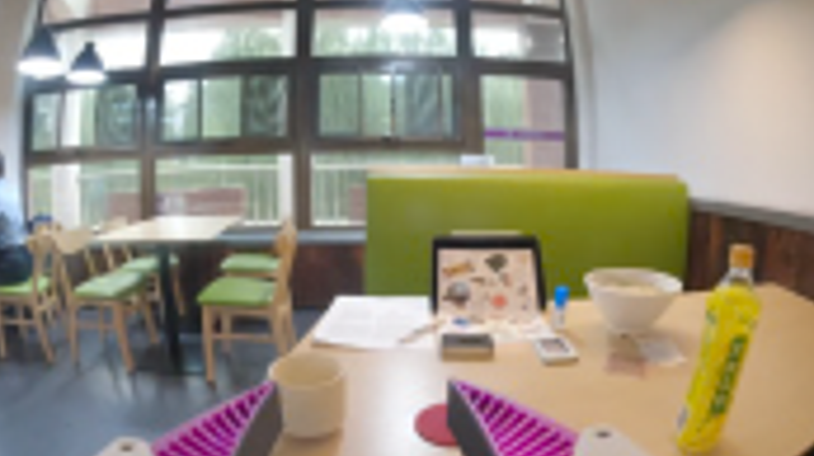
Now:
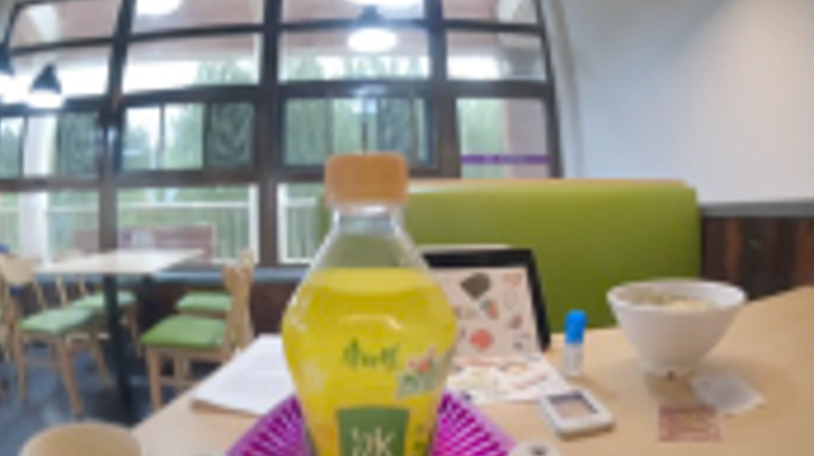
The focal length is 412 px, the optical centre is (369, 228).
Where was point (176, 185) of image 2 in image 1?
[213, 153]
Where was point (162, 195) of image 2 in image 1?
[199, 162]
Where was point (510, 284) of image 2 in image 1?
[520, 262]
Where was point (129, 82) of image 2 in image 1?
[166, 55]
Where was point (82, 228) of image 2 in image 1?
[116, 194]
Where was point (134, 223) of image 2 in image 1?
[168, 189]
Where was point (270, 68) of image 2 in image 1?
[304, 43]
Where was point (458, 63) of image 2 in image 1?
[483, 41]
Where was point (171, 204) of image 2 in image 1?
[207, 171]
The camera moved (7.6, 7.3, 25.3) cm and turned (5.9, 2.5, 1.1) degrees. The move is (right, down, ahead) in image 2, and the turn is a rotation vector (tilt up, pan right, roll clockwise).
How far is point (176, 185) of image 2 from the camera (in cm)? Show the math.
In image 1: (213, 153)
Lens distortion: too large to triangulate
Estimated depth ≈ 300.4 cm
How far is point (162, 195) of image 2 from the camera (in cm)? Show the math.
In image 1: (199, 162)
Lens distortion: too large to triangulate
Estimated depth ≈ 298.4 cm
